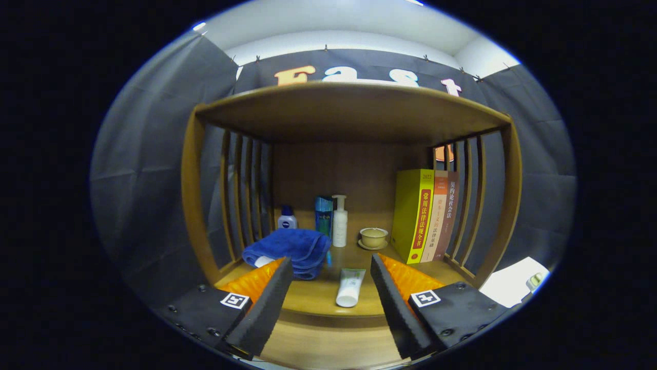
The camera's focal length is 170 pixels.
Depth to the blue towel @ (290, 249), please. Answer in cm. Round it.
35 centimetres

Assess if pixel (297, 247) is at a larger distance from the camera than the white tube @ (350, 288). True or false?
true

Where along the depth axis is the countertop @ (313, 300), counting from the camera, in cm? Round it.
25 centimetres

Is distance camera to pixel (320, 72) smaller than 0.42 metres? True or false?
false

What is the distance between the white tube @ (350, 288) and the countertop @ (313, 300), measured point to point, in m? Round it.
0.08 metres

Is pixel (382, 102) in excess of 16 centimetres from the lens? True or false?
true

